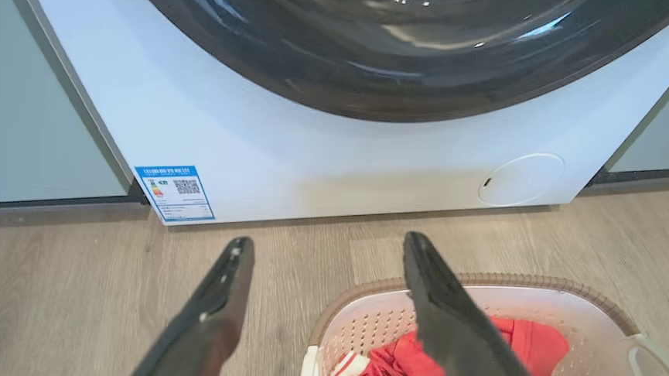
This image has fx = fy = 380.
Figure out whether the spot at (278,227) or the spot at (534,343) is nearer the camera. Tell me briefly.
The spot at (534,343) is nearer the lens.
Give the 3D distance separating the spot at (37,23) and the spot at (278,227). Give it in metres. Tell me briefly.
I get 0.360 m.
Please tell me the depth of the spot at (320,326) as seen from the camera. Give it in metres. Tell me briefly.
Approximately 0.323 m.
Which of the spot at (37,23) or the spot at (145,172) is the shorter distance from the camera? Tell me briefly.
It looks like the spot at (37,23) is nearer.
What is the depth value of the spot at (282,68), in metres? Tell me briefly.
I'd estimate 0.309 m.
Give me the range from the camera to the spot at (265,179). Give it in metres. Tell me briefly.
Depth: 0.462 m.
